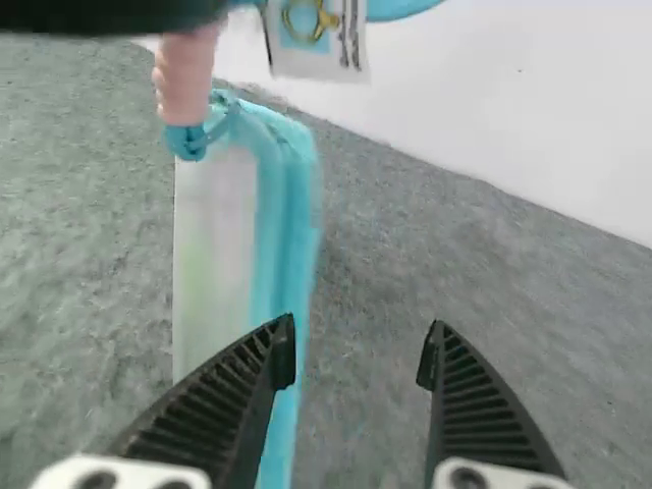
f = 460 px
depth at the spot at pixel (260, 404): 10.0 centimeters
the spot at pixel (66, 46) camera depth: 51.2 centimeters
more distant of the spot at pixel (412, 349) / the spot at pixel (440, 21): The spot at pixel (440, 21)
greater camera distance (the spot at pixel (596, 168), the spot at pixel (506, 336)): The spot at pixel (596, 168)
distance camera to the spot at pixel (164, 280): 36.0 centimeters
